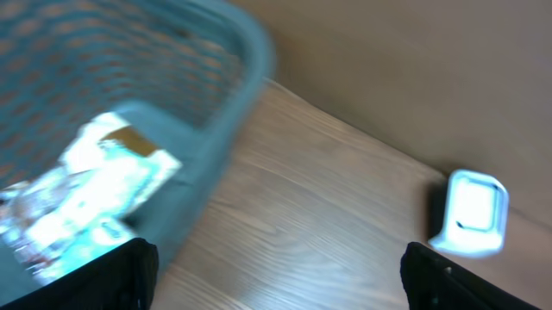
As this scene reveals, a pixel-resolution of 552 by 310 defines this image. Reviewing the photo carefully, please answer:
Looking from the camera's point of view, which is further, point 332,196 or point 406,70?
point 332,196

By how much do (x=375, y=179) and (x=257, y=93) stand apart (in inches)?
14.61

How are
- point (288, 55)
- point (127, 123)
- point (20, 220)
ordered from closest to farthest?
1. point (20, 220)
2. point (127, 123)
3. point (288, 55)

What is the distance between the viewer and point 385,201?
1.691ft

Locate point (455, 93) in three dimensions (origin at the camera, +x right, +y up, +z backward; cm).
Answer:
(26.1, 9.1, -40.5)

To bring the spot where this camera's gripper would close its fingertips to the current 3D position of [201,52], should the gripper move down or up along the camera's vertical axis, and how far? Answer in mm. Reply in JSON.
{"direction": "up", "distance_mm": 150}

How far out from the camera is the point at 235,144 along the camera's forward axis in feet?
1.716

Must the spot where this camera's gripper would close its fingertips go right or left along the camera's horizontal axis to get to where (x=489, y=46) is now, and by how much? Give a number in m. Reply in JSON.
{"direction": "right", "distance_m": 0.257}

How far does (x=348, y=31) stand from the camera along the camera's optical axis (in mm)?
418

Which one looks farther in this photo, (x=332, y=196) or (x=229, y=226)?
(x=332, y=196)

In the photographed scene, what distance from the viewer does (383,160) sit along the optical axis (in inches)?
21.59

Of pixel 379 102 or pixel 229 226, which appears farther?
pixel 379 102

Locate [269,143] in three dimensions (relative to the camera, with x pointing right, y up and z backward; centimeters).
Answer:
(-1.4, 2.3, -53.3)

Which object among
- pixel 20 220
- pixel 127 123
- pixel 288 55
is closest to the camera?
pixel 20 220

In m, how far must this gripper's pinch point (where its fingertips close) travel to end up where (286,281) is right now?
0.383

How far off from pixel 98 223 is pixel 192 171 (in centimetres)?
18.1

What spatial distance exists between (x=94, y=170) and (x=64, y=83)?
12.4 cm

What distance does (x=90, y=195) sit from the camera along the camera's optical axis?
1.247 ft

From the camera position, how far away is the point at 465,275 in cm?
6.9

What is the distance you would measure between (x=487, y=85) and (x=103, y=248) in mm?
510

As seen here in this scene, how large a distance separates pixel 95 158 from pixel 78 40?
0.162 metres

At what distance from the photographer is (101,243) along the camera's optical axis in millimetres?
296

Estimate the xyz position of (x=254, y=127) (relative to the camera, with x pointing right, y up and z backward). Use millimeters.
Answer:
(-44, 55, -542)

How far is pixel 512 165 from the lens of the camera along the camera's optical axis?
1.501ft

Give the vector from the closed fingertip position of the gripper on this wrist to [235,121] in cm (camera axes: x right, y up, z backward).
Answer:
(-3.2, 6.0, -12.6)

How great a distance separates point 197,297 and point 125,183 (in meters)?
0.199

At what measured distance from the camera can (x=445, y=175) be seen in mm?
554
